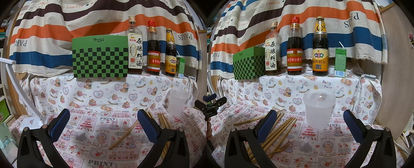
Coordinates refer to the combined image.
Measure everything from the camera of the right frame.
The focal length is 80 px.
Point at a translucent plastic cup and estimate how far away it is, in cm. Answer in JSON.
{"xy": [318, 110], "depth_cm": 19.7}
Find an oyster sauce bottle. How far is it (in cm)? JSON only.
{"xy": [320, 51], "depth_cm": 25.6}
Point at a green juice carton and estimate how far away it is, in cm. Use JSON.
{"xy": [340, 62], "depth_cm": 26.2}
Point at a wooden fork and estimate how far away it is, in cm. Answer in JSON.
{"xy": [280, 148], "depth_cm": 14.4}
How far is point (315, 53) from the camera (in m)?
0.266
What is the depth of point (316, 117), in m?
0.212
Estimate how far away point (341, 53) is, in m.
0.251
